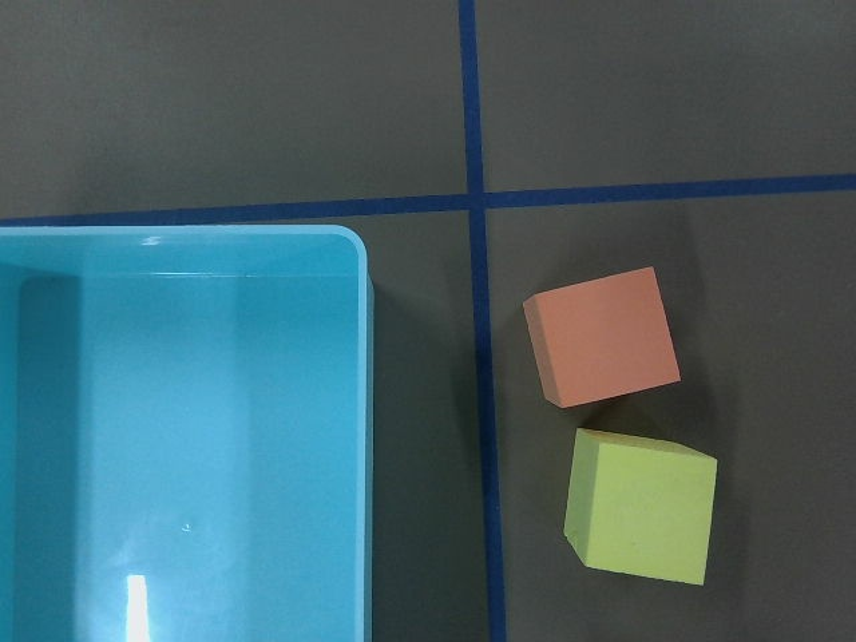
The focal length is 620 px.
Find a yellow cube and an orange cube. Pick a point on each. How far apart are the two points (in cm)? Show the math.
Yellow cube: pixel (641, 504), depth ≈ 31.5 cm
Orange cube: pixel (602, 336), depth ≈ 32.3 cm
Offset in the image plane ≈ 8.7 cm
Depth offset = 32.3 - 31.5 = 0.8 cm
Total distance = √(offset in the image plane² + depth offset²) = √(8.7² + 0.8²) = 8.7 cm
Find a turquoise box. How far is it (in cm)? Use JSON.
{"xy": [186, 442], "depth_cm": 38.1}
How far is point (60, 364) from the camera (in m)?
0.385
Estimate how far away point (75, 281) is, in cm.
38.8
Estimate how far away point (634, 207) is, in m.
0.381
